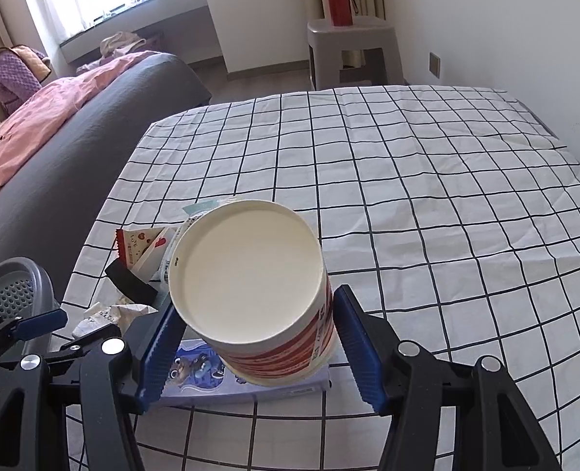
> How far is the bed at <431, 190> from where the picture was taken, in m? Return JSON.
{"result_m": 0.289}
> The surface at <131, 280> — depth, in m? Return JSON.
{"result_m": 0.224}
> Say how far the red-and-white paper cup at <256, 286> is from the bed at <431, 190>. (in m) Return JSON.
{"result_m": 0.260}
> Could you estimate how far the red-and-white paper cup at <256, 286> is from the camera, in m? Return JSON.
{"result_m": 0.095}
